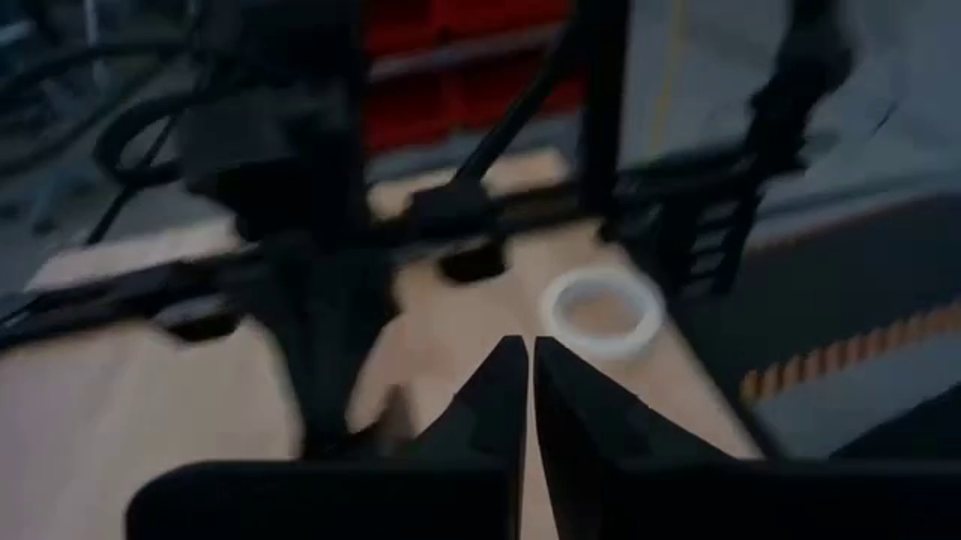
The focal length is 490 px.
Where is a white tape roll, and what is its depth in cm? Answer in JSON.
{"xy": [586, 284], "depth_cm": 50.7}
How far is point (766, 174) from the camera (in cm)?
61.2
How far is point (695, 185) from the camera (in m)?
0.60
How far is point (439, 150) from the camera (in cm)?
196.4
